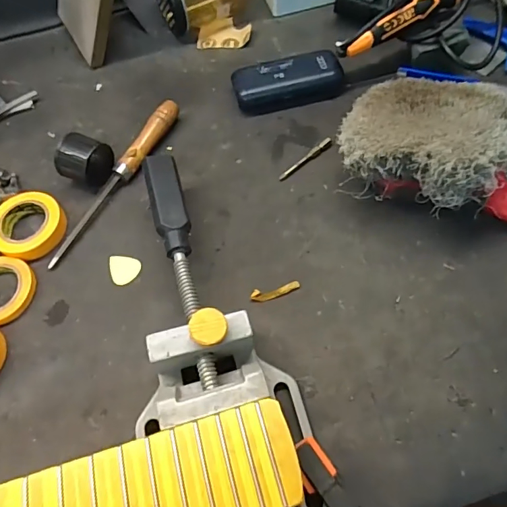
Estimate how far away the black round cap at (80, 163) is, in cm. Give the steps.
Edge pixels: (56, 149), (112, 172)
True span across the line of sight: about 5.6 cm
Span in pixels = sqrt((112 - 56)^2 + (172 - 149)^2) = 61 px
Focal length: about 440 px
Depth = focal length * true span / span in pixels = 440 * 5.6 / 61 = 40.4 cm
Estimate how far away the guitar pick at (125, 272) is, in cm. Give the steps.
Edge pixels: (109, 267), (141, 267)
True span across the line of sight: about 2.7 cm
Span in pixels = 141 - 109 = 32 px
Depth = focal length * true span / span in pixels = 440 * 2.7 / 32 = 37.1 cm
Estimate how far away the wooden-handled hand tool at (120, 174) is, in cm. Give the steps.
Edge pixels: (175, 102), (48, 268)
True span across the line of sight: about 19.0 cm
Span in pixels = sqrt((175 - 48)^2 + (268 - 102)^2) = 209 px
Depth = focal length * true span / span in pixels = 440 * 19.0 / 209 = 40.0 cm
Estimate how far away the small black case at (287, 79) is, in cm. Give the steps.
Edge pixels: (234, 93), (342, 68)
True span across the line of sight: about 11.1 cm
Span in pixels = sqrt((342 - 234)^2 + (93 - 68)^2) = 111 px
Depth = focal length * true span / span in pixels = 440 * 11.1 / 111 = 44.0 cm
